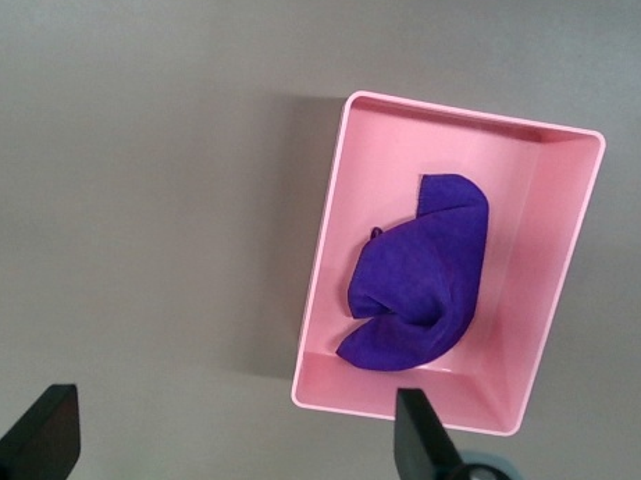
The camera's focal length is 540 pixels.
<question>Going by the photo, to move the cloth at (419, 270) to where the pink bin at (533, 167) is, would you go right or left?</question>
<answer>right</answer>
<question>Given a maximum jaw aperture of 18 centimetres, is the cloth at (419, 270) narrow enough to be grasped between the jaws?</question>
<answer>Yes.</answer>
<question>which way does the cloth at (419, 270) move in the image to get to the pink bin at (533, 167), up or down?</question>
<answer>up</answer>
